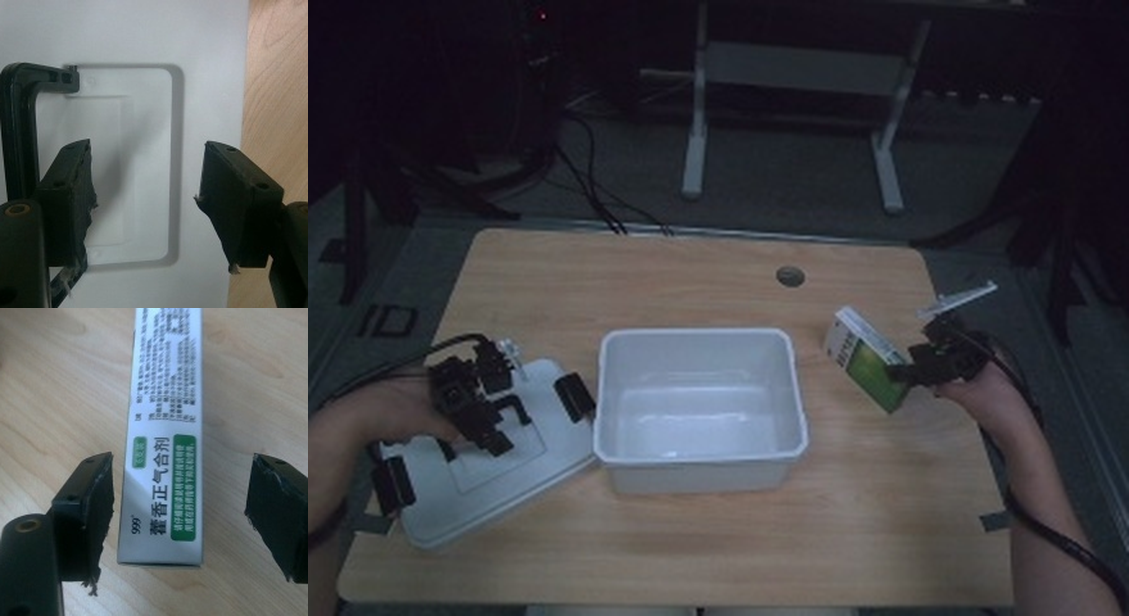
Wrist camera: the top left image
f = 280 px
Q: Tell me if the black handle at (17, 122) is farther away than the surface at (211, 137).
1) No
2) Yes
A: 1)
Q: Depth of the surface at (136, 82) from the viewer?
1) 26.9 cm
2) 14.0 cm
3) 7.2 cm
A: 2)
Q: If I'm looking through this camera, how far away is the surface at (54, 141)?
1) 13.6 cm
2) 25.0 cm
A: 1)
